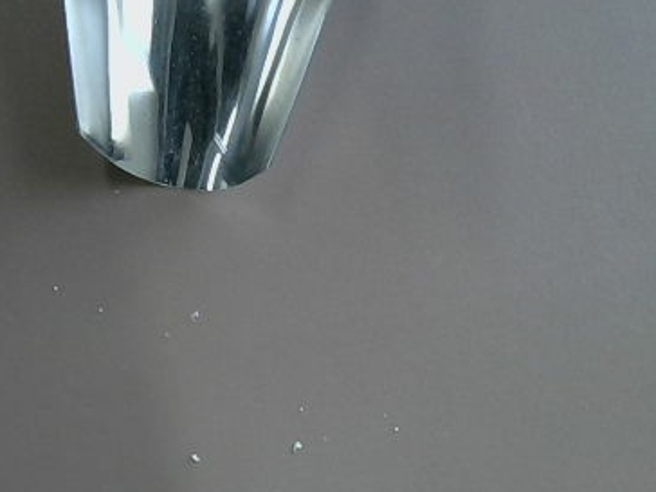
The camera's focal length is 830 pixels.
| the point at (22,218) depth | 30.5 centimetres |
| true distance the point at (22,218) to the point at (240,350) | 9.5 centimetres |
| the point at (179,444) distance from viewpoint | 30.9 centimetres |
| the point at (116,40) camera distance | 27.7 centimetres |
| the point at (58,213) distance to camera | 30.6 centimetres |
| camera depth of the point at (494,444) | 31.4 centimetres |
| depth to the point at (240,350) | 31.0 centimetres |
